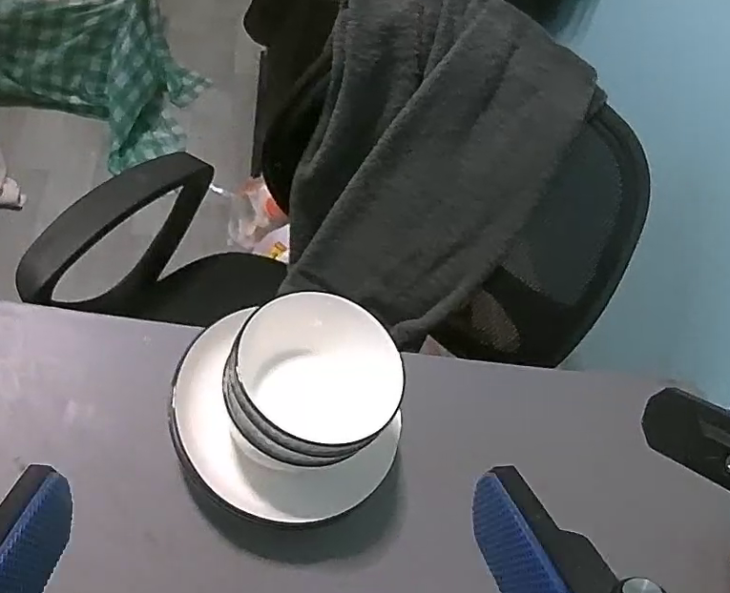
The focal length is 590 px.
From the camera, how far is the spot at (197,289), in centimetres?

73.4 cm.

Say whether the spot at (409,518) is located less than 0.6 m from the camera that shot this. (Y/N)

Y

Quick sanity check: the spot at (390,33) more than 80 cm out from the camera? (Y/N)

N

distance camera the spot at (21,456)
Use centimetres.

I'd estimate 35.9 cm.

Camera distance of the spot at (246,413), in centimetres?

About 33.2 cm.

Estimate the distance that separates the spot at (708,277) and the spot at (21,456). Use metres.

Around 0.799 m.

